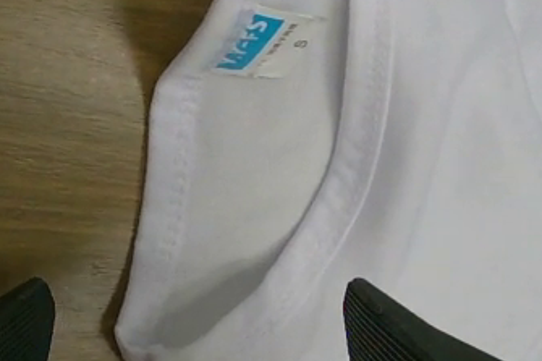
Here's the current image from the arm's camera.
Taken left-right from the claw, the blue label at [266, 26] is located 1.8 centimetres right.
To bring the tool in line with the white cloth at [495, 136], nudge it right.
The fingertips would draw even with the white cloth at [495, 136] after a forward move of 9.8 centimetres.
